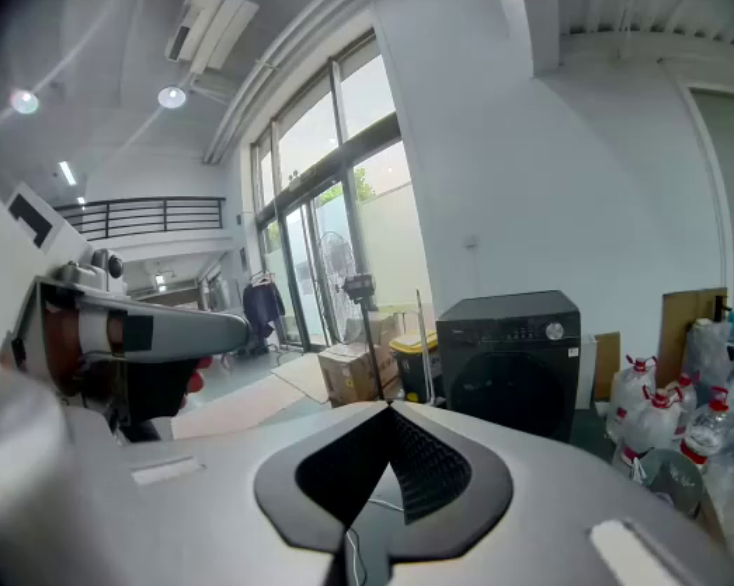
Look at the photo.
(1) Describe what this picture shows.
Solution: A wide-angle view past a gripper of a bright, high-ceilinged indoor space with tall windows, a dark washing machine, a cardboard box and plastic bottles along the wall.
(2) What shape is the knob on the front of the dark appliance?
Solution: Round
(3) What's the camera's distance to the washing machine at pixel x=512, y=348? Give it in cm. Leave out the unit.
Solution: 69
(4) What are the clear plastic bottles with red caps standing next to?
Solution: They are standing on the floor next to some sheets of cardboard leaning on the wall.
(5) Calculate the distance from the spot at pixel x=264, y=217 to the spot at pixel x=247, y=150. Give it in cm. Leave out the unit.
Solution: 175
